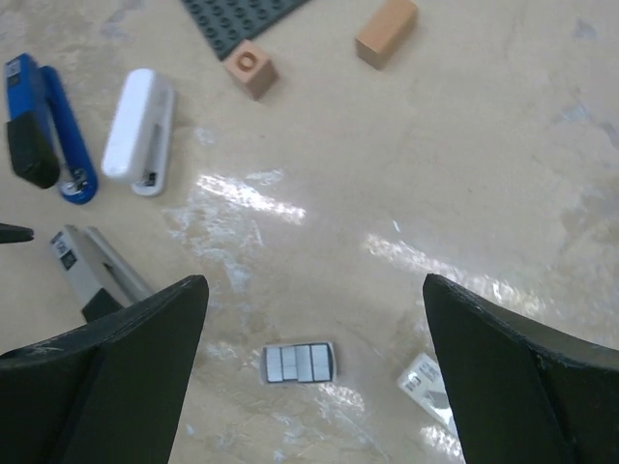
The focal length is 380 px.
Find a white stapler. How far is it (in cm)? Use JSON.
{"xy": [133, 159], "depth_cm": 30.1}
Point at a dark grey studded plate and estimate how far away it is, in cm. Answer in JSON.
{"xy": [226, 21], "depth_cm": 34.7}
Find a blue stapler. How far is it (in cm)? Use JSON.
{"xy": [37, 101], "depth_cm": 33.6}
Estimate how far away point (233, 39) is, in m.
0.343
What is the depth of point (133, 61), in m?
0.371
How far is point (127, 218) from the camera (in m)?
0.347
